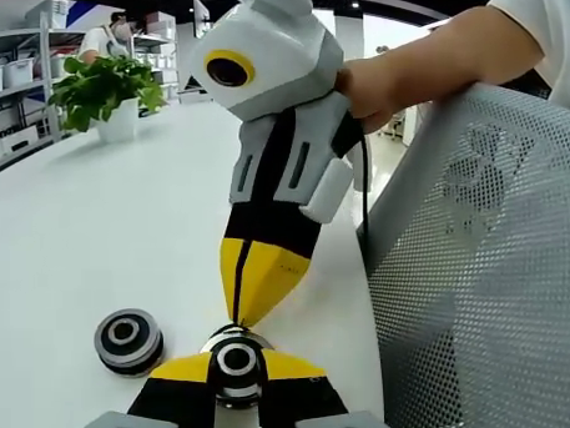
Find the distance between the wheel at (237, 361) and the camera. 120 mm.
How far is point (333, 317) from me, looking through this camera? 168 mm.
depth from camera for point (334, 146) 128 mm.
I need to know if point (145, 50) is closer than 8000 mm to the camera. Yes.
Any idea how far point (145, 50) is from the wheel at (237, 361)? 4875 mm.
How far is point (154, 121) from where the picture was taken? 1008 mm.
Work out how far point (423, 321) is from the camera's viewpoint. 160 mm.
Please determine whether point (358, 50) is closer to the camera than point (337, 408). No.
